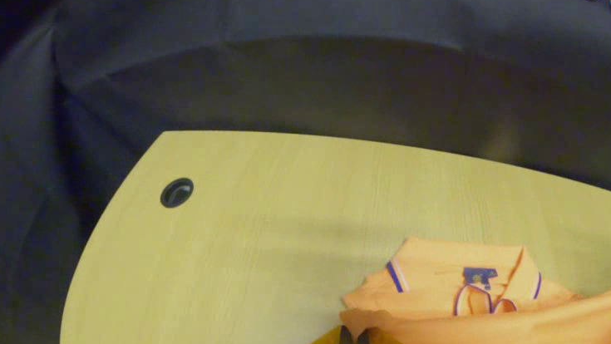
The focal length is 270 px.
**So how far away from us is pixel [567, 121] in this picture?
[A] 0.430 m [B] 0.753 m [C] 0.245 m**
C

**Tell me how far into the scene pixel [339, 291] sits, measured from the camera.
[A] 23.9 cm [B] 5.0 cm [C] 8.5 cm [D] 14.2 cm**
A

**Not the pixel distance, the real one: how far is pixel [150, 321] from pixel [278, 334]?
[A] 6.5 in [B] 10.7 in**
A

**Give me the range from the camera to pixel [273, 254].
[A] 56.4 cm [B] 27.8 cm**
B

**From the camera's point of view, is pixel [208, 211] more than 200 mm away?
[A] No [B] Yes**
B

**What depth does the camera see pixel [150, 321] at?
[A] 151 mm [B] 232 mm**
B

